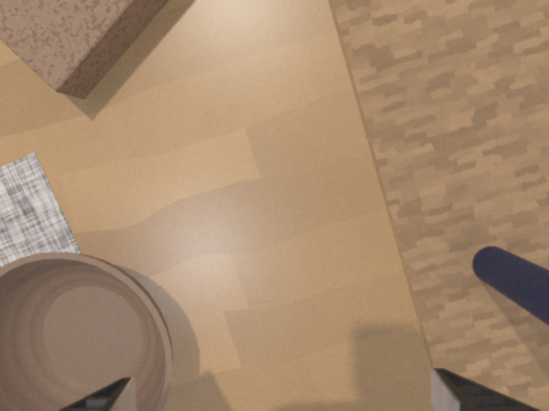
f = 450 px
1. Relative to the camera, is the bowl @ (78, 333) farther off than pixel (478, 289)? (yes/no)
no
2. How far away from the viewer does pixel (20, 126) sit? Measure in millimetres.
I'd say 231mm.
3. From this vantage point, how far off is pixel (545, 334)? Measure in millimetres.
Pixel (545, 334) sits about 1112mm away.
4. In this picture, how far from the camera is pixel (70, 109)? Measure in millimetres.
228mm.
5. what is distance of pixel (419, 76) to the camera
Measure in millimetres.
It's 1067mm away.
6. Would you say pixel (57, 67) sits under 100mm away from the camera? (yes/no)
no
